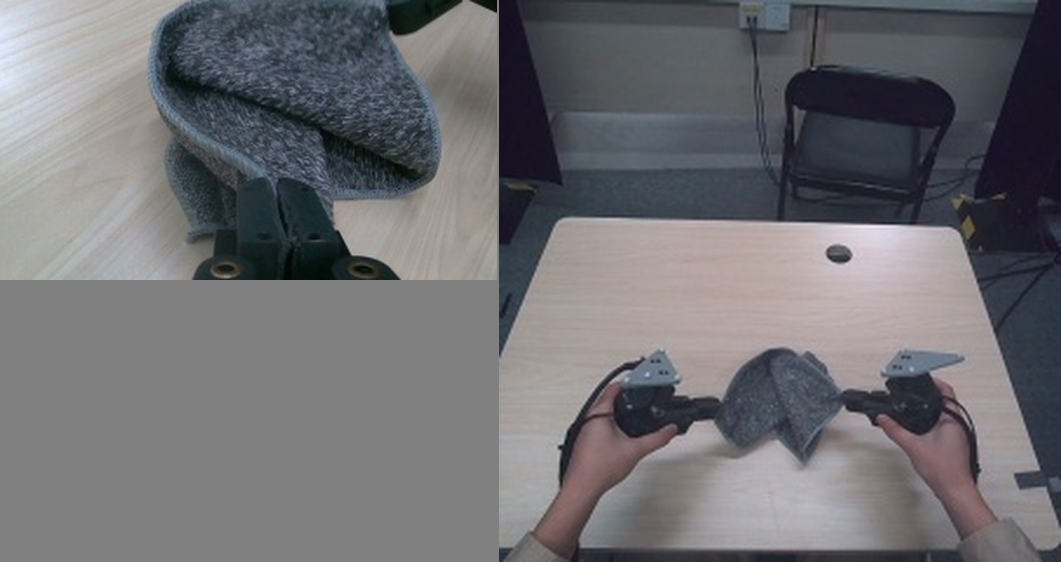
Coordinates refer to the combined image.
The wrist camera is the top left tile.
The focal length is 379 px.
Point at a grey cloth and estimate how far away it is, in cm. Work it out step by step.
Position in the image: (303, 91)
Edges: (168, 124), (420, 83)
Size in the image = √((420 - 168)² + (124 - 83)²) = 255 px
Physical size ≈ 13.3 cm
Depth = focal length × physical size / size in the image = 379 × 13.3 / 255 = 19.8 cm
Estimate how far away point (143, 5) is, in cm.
29.5
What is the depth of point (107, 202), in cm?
18.7
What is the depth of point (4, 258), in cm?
16.2
